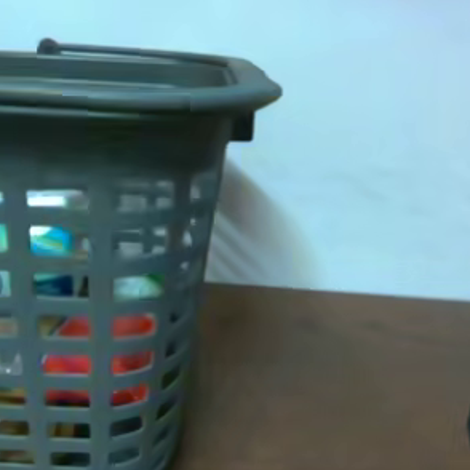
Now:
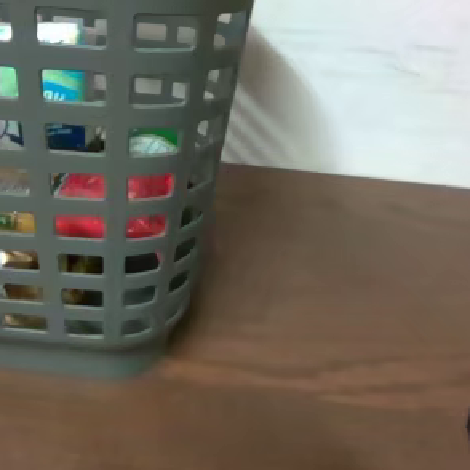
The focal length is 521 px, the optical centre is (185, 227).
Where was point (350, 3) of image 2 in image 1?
[314, 138]
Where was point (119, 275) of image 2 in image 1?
[105, 439]
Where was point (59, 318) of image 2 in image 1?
out of view
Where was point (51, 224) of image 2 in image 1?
[42, 396]
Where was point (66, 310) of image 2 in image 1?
out of view
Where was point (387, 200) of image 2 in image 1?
[363, 315]
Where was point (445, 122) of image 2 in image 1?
[411, 238]
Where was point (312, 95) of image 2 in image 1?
[286, 217]
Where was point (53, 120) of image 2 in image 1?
[43, 312]
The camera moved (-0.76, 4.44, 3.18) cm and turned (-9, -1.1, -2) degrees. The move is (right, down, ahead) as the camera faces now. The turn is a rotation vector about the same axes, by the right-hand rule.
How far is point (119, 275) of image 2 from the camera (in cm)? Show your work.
Same point in image 1: (105, 439)
Lens distortion: small
Corrected for the turn = (105, 439) rotated by (9, 1.1, 2) degrees = (113, 346)
Disparity in y = 346 − 275 = 71 px
Pixels from centre = 346 − 227 = 119 px
Depth = (focal length × move down − pixels from centre × move ahead) ÷ disparity = (521 × 4.44 − 119 × 3.18) ÷ 71 = (2313.24 − 378.42) ÷ 71 = 1934.82 ÷ 71 = 27.3 cm
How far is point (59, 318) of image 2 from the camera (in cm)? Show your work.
Same point in image 1: out of view, so can't triangulate
Depth by eye ≈ 29.2 cm
